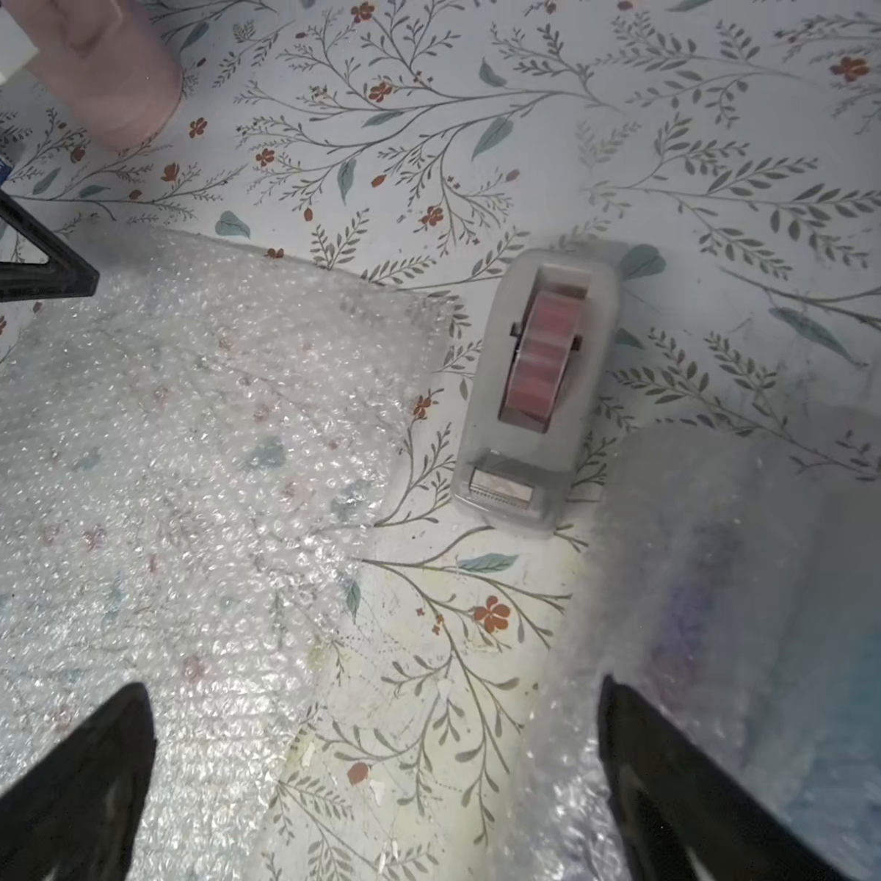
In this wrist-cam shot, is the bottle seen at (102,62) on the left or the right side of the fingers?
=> left
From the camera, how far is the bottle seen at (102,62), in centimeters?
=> approx. 34.0 centimeters
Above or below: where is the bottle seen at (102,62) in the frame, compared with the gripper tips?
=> above
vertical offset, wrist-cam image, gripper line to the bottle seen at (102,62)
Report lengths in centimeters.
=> up: 14.8 centimeters
